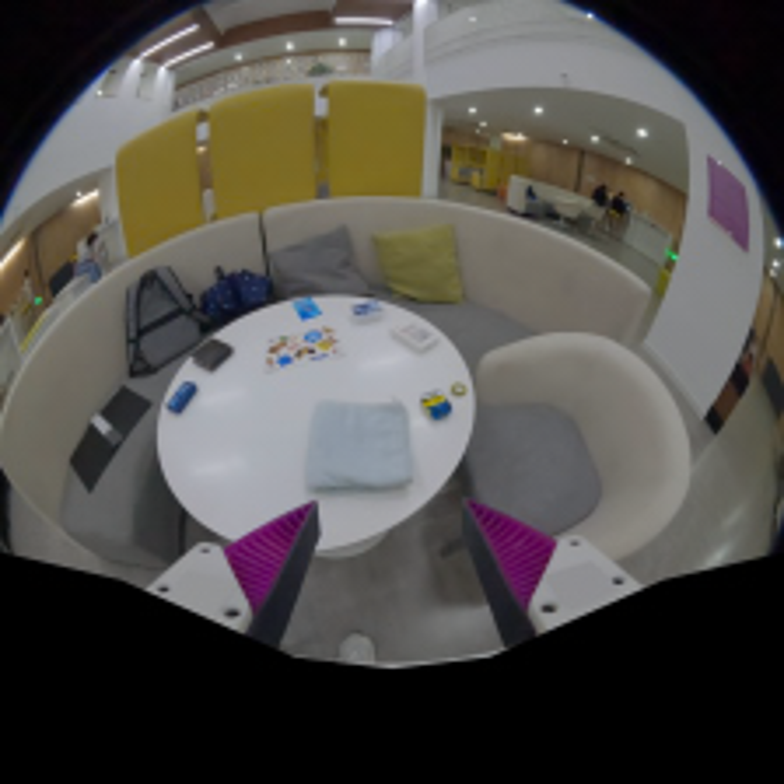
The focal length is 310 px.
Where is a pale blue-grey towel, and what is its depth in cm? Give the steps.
Location: (351, 446)
Edges: (309, 446), (407, 446)
Span in pixels = 407 − 309 = 98 px
True span ≈ 19.3 cm
Depth = focal length × true span / span in pixels = 310 × 19.3 / 98 = 61.1 cm
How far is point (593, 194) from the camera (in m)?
5.099
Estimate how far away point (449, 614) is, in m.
0.896
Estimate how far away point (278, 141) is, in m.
1.062
